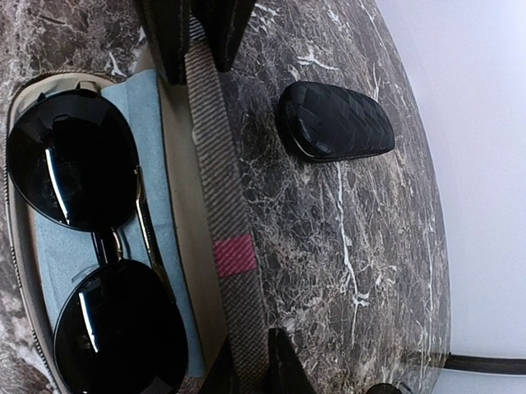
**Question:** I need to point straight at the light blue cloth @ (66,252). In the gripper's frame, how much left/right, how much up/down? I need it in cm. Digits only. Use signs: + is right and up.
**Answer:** -7.8, 2.6

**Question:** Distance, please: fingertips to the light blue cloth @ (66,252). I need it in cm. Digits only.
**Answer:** 8.3

